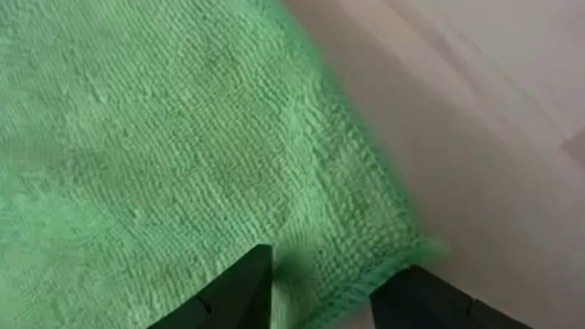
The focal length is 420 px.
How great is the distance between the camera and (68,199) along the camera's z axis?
0.437 ft

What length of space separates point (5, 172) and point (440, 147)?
143 millimetres

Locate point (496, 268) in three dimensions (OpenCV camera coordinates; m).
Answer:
(0.048, 0.025, 0.097)

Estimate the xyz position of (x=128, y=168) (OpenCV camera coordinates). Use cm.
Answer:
(-5.1, 0.1, 12.9)

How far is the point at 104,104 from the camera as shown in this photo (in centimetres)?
13.7

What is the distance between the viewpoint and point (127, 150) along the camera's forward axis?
0.429 ft

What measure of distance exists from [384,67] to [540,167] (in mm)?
47

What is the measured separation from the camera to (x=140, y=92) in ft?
0.440

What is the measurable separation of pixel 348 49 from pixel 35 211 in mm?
116

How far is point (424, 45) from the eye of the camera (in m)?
0.115

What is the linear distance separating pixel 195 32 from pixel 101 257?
3.01 inches

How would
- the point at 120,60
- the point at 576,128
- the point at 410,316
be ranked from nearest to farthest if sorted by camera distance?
the point at 410,316
the point at 576,128
the point at 120,60

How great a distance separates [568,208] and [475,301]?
4.2cm

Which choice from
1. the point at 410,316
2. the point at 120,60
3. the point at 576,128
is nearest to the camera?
the point at 410,316

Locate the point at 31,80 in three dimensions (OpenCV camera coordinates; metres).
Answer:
(-0.094, -0.030, 0.149)

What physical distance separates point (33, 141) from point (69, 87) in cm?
2.2

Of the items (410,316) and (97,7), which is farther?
(97,7)

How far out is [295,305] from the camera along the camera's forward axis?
0.105 meters

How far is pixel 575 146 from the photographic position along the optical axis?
0.322ft

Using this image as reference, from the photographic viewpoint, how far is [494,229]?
9.9 centimetres

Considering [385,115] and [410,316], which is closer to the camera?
[410,316]

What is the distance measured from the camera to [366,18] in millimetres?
121

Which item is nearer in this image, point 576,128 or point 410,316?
point 410,316
